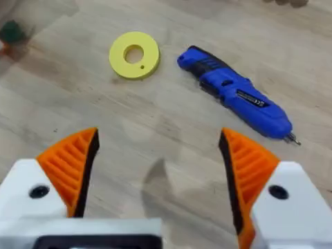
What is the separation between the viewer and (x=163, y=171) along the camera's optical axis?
1.339 ft

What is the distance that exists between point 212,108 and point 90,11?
299 mm

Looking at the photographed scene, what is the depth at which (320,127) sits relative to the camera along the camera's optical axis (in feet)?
1.332

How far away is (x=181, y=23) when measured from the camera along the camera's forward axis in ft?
1.510

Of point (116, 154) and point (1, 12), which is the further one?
point (1, 12)

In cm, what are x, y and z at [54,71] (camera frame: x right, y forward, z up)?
(-20.6, 45.8, 9.8)

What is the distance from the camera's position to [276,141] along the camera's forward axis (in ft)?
1.333

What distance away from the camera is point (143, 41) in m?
0.441

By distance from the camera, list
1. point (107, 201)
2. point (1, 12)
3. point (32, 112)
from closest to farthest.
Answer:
point (107, 201)
point (32, 112)
point (1, 12)

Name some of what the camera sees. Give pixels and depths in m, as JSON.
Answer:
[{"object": "screwdriver", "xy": [236, 91], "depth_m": 0.385}]

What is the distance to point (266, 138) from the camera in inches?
16.06

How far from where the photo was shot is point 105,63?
1.490ft

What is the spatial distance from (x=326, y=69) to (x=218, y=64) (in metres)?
0.180

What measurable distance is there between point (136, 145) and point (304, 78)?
0.295 m

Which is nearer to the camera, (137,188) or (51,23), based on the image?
(137,188)

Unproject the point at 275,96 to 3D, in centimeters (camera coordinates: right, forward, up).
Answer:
(17.8, 42.1, 4.6)

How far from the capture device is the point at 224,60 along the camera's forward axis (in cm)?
44.0

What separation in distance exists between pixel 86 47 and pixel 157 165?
0.840ft
